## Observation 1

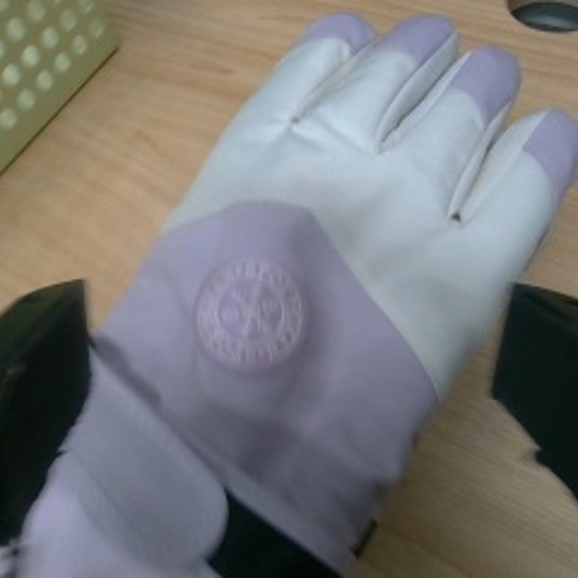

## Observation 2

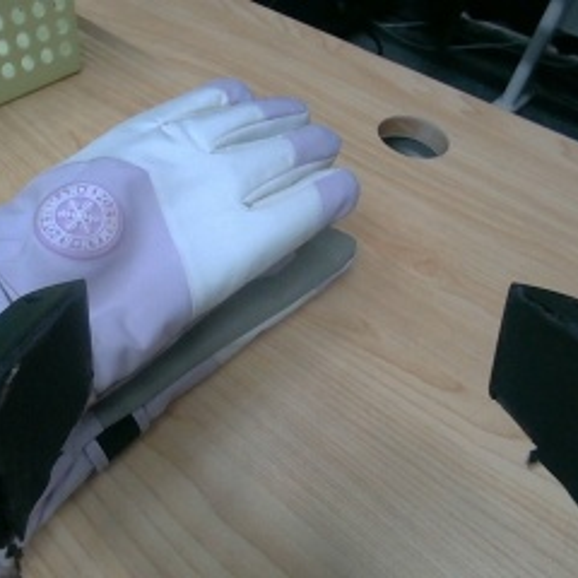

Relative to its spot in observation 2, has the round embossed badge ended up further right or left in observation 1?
right

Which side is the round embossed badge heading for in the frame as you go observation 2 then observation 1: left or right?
right

